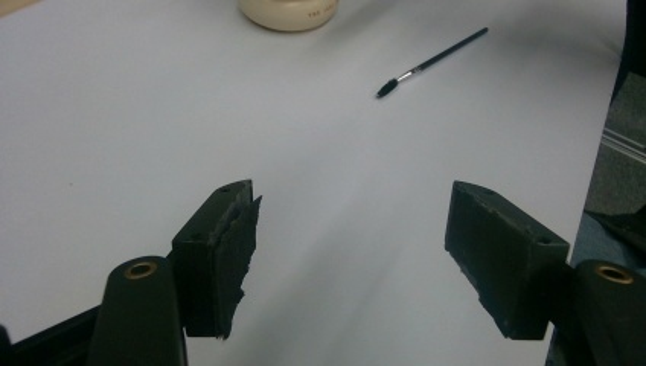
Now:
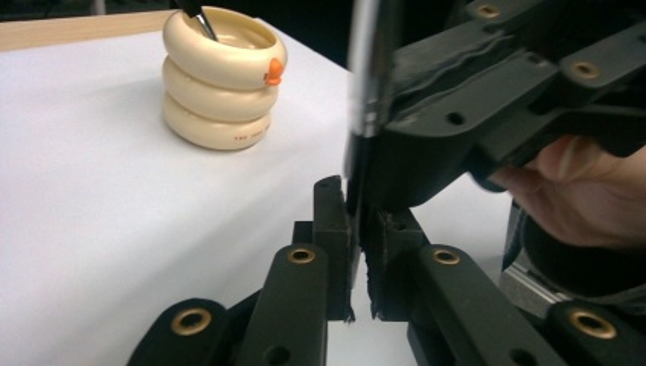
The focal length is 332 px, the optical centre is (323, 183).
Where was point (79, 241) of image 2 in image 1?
[199, 118]
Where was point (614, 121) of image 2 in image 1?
out of view
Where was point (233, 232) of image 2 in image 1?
[321, 101]
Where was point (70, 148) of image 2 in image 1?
[171, 48]
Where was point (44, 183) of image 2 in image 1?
[161, 78]
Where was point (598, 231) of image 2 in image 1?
out of view
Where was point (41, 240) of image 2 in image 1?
[172, 119]
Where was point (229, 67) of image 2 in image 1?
out of view
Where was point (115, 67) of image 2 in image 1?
out of view
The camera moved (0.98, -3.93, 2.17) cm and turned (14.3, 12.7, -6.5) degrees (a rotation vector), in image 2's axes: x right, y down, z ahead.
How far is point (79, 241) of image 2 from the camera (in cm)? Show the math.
Match in image 1: (199, 118)
Lens distortion: small
Corrected for the turn = (199, 118) rotated by (-14.3, -12.7, 6.5) degrees = (115, 180)
Disparity in y = 180 - 241 = -61 px
Pixels from centre = 180 - 183 = -3 px
Depth = (focal length * move down - pixels from centre * move ahead) / disparity = (332 * (-3.93) - (-3) * 2.17) / (-61) = (-1304.76 - (-6.51)) / (-61) = -1298.25 / (-61) = 21.3 cm
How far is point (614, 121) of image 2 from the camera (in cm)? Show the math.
Match in image 1: out of view, so can't triangulate
Estimated depth: about 8.4 cm
